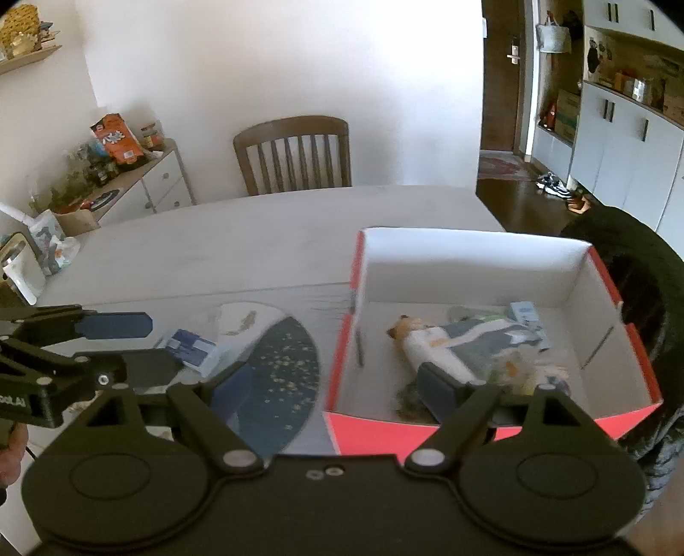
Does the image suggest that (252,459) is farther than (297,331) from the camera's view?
No

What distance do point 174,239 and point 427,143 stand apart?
1.045 meters

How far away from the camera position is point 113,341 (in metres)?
0.402

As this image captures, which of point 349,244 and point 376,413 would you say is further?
point 349,244

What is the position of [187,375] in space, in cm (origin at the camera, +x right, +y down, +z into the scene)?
(-18.2, 10.2, 35.3)

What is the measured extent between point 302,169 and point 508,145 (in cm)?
248.2

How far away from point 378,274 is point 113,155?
122.2 cm

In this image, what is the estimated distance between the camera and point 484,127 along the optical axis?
8.140 ft

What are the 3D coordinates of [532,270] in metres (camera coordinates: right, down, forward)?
(0.234, -0.026, 0.326)

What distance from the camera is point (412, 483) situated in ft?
0.161

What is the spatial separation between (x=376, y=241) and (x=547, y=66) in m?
2.991

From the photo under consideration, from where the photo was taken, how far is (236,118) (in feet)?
3.614

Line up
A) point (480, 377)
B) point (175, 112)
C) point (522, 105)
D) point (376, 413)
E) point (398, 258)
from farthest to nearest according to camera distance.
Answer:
point (522, 105) > point (175, 112) > point (398, 258) > point (376, 413) > point (480, 377)

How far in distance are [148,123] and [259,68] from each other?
0.543 metres

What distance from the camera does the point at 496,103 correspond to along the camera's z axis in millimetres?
2299

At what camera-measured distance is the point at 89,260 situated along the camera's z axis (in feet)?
1.969

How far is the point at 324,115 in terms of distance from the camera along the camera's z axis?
3.630 feet

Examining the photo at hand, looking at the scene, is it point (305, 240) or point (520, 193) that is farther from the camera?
point (520, 193)

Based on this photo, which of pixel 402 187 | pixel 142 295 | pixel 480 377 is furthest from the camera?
pixel 402 187

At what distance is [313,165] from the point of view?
1214 millimetres

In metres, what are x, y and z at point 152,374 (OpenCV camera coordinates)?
(-0.093, 0.042, 0.140)

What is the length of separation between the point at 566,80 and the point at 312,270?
2.856 metres

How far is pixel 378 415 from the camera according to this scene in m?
0.295
